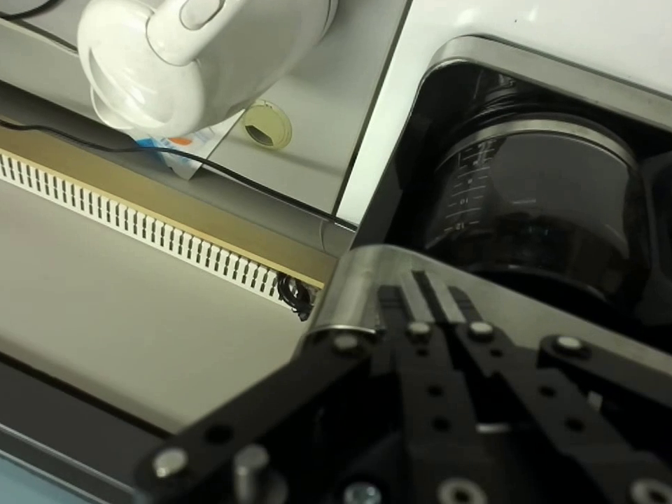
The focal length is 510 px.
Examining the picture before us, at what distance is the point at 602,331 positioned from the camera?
18.0cm

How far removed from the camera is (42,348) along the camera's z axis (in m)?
0.55

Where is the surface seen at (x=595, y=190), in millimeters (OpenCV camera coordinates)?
(132, -31, 264)

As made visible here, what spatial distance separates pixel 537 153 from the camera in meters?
0.29

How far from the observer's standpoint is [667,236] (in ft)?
0.83

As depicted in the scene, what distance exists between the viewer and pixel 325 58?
55.2 cm

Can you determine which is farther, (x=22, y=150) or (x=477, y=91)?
(x=22, y=150)

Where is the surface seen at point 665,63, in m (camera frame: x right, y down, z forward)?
(0.206, -0.118, 0.327)

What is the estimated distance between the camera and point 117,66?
1.183ft

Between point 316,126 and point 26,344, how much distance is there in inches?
15.91

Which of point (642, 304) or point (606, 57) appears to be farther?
point (606, 57)

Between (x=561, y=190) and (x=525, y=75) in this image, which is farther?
(x=525, y=75)

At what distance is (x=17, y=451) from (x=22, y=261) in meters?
0.23

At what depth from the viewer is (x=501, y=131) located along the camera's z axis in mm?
315

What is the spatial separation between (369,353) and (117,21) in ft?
1.06

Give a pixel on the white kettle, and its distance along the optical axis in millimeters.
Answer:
(179,52), 337 millimeters

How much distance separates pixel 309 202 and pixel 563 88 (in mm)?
412

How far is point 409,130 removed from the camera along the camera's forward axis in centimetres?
35.6

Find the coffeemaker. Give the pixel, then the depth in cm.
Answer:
[548, 169], 27.8 cm

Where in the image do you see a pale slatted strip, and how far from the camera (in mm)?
(101,211), 646 mm
